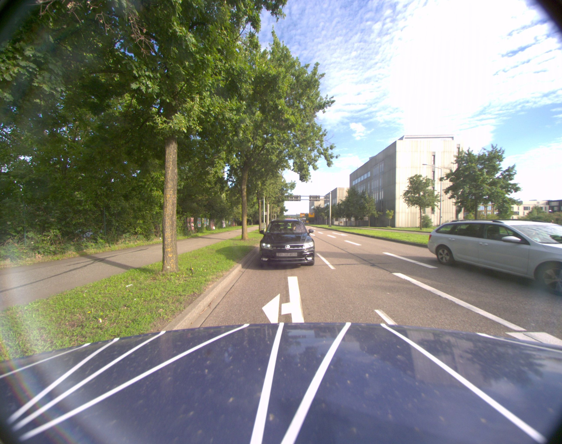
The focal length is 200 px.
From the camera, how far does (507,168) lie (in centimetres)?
2267

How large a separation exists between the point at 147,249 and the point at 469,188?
1223 inches

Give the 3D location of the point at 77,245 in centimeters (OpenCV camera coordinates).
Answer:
(-807, 82, 777)

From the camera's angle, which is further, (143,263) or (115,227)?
(115,227)

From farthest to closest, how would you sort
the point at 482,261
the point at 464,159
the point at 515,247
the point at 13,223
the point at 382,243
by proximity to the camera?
the point at 464,159 > the point at 382,243 > the point at 13,223 > the point at 482,261 > the point at 515,247

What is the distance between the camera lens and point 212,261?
773cm

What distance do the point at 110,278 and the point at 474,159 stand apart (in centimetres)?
3407

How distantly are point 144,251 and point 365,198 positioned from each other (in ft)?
179

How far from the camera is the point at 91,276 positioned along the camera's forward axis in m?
5.53

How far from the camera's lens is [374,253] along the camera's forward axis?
376 inches

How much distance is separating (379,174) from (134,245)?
67.1m

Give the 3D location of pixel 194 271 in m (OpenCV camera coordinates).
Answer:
(-2.70, 1.45, 6.06)

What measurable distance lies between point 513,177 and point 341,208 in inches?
2005

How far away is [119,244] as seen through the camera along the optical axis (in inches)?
379

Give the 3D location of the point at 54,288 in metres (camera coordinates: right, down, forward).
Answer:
(-5.26, 1.48, 4.56)

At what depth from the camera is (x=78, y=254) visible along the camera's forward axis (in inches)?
297

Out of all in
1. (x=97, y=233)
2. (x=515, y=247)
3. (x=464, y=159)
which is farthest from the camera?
(x=464, y=159)

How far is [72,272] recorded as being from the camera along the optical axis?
5.82m

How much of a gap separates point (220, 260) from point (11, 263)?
5.86 meters

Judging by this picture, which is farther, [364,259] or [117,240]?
[117,240]

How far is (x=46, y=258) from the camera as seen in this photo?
6.56m

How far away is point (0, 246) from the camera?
5695 mm
